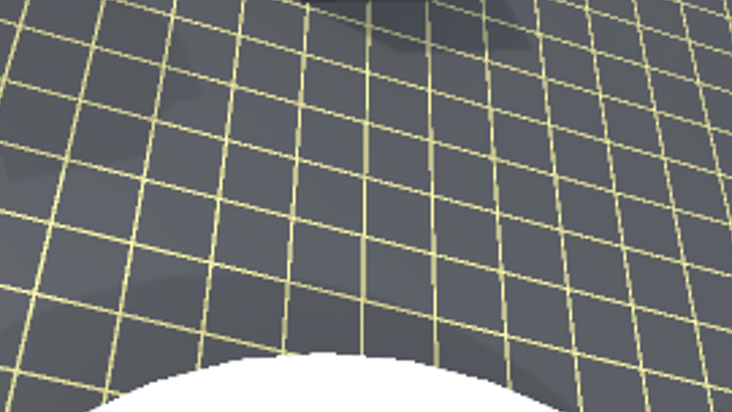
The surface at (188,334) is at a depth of 0.23 m.
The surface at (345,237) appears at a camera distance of 0.26 m.
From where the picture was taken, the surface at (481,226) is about 0.27 m away.
